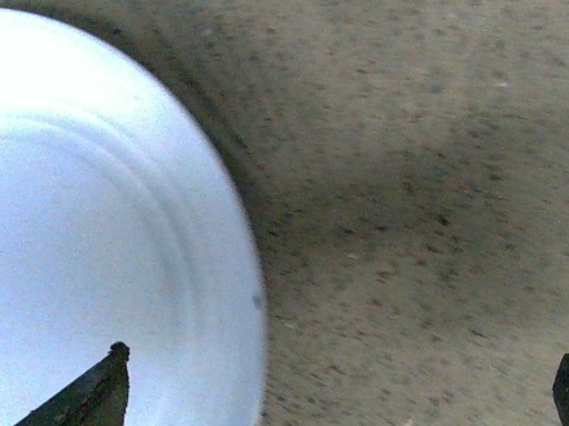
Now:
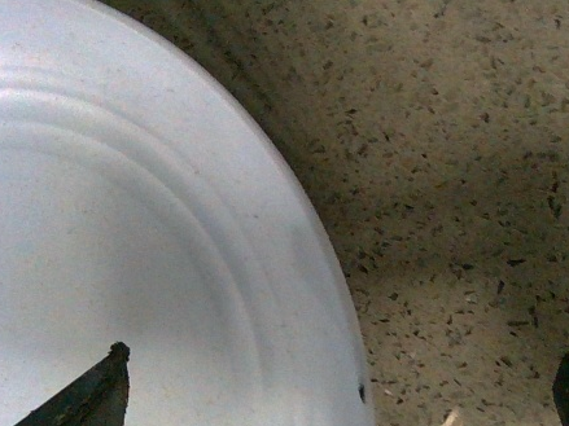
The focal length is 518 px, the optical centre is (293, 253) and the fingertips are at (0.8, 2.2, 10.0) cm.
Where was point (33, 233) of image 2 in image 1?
[25, 205]
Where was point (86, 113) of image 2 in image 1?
[70, 112]
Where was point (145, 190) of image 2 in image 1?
[111, 171]
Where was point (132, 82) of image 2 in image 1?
[108, 89]
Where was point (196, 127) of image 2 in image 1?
[151, 124]
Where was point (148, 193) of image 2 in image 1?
[113, 173]
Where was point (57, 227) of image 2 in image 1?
[44, 199]
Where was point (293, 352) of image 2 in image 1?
[218, 291]
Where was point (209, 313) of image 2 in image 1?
[156, 264]
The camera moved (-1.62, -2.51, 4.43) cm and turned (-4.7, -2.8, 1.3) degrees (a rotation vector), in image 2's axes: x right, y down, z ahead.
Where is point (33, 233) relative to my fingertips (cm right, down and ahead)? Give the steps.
Same point in image 1: (25, 205)
Lens distortion: small
Without the rotation = (25, 205) rotated by (4.7, 2.8, -1.3) degrees = (52, 169)
Disparity in y = 169 - 233 = -64 px
Pixels from centre = 169 - 253 = -84 px
Depth = (focal length × move down - pixels from centre × move ahead) / disparity = (518 × (-2.51) - (-84) × 4.43) / (-64) = (-1300.18 - (-372.12)) / (-64) = -928.06 / (-64) = 14.5 cm
Right of the camera = (x - centre x) × depth / focal length = (33 - 293) × 14.5 / 518 = -7.3 cm
Down from the camera = (y - centre y) × depth / focal length = (233 - 253) × 14.5 / 518 = -0.6 cm
From the fingertips = (right, down, depth) - fingertips = (-7.3, -0.6, 14.5) - (0.8, 2.2, 10.0) = (-8.1, -2.8, 4.5) cm
Between the fingers? no
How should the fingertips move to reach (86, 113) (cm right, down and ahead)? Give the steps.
Same point in image 1: (70, 112)
Lens distortion: small
Without the rotation = (70, 112) rotated by (4.7, 2.8, -1.3) degrees = (91, 73)
Disparity in y = 73 - 113 = -40 px
Pixels from centre = 73 - 253 = -180 px
Depth = (focal length × move down - pixels from centre × move ahead) / disparity = (518 × (-2.51) - (-180) × 4.43) / (-40) = (-1300.18 - (-797.4)) / (-40) = -502.78 / (-40) = 12.6 cm
Right of the camera = (x - centre x) × depth / focal length = (86 - 293) × 12.6 / 518 = -5.0 cm
Down from the camera = (y - centre y) × depth / focal length = (113 - 253) × 12.6 / 518 = -3.4 cm
From the fingertips = (right, down, depth) - fingertips = (-5.0, -3.4, 12.6) - (0.8, 2.2, 10.0) = (-5.8, -5.6, 2.6) cm
Between the fingers? no
